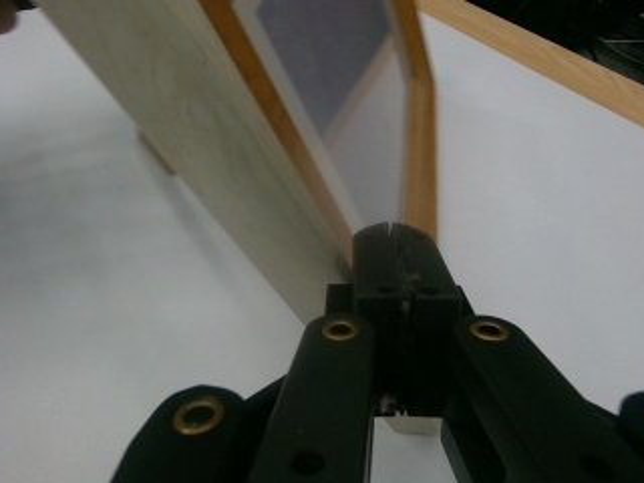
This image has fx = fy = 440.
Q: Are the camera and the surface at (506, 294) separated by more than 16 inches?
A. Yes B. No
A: B
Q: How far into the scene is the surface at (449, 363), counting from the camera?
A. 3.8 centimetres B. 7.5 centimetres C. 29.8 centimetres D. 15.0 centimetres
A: B
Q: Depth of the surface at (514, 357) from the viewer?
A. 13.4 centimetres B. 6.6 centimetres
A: B
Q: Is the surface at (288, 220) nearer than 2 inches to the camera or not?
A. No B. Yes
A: A
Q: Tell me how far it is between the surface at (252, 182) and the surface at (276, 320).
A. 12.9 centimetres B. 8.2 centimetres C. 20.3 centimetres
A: A
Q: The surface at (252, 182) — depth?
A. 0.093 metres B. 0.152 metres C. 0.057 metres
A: A
